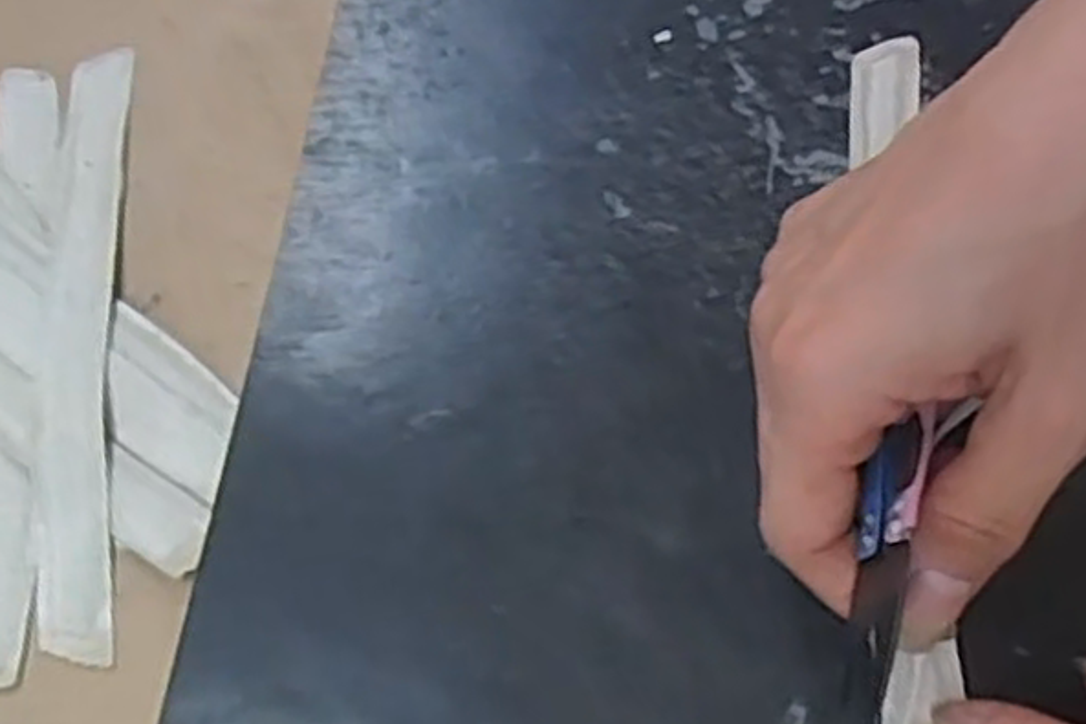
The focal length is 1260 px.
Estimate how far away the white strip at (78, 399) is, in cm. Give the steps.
Edge pixels: (89, 61), (70, 664)
Real span ≈ 16.2 cm
Span in the image = sqrt((89 - 70)^2 + (664 - 61)^2) = 603 px
Depth = focal length * real span / span in the image = 1260 * 16.2 / 603 = 33.9 cm
